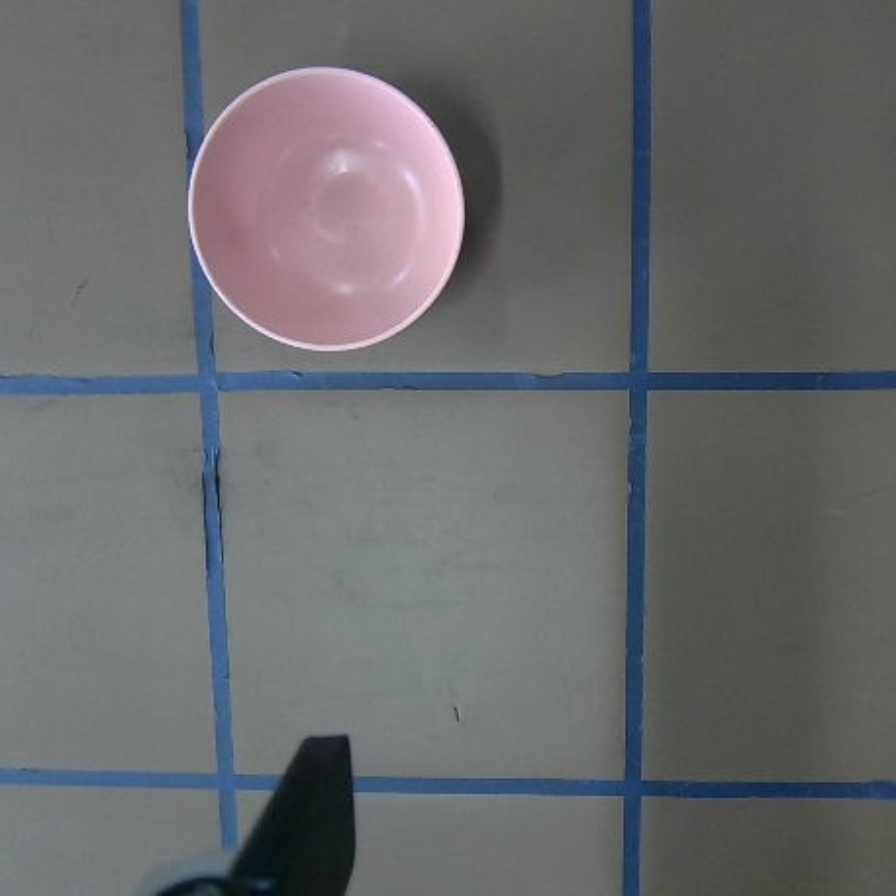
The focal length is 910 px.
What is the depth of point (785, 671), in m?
0.52
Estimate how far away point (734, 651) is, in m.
0.52
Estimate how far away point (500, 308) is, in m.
0.49
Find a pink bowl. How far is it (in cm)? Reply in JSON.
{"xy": [326, 195], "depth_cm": 48.2}
